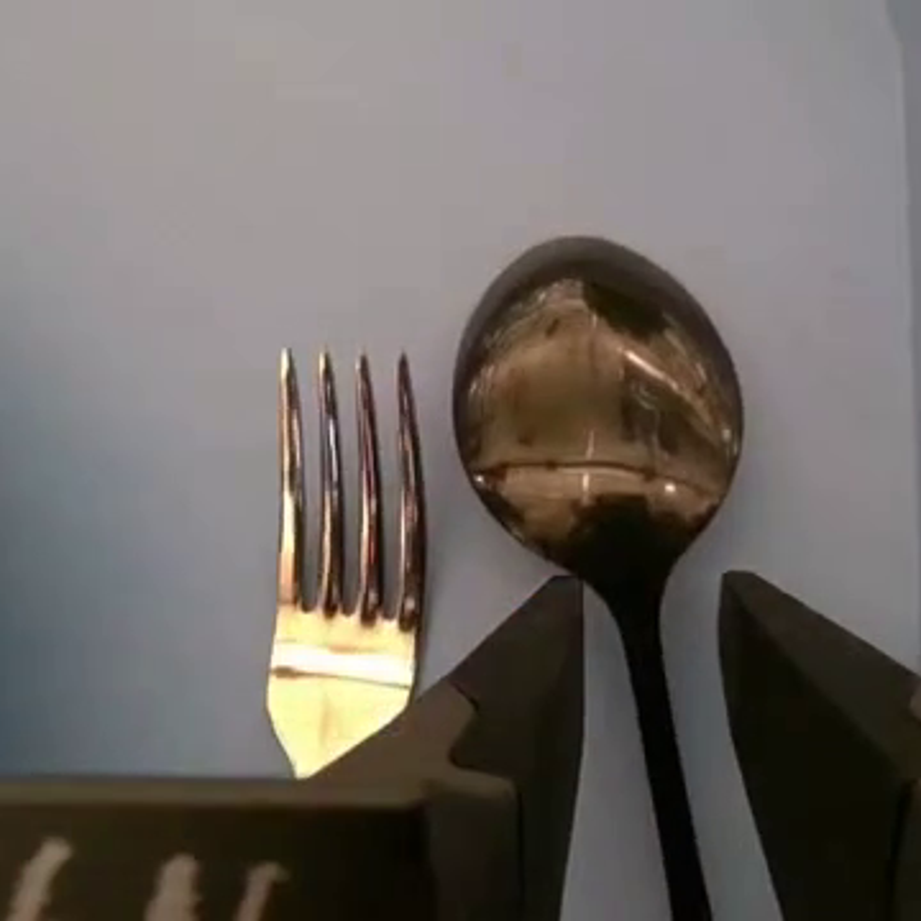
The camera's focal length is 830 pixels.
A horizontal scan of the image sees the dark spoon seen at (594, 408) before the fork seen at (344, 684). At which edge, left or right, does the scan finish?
Left.
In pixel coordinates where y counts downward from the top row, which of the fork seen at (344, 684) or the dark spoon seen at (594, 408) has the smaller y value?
The dark spoon.
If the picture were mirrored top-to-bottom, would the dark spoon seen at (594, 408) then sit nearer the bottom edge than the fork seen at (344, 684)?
Yes.
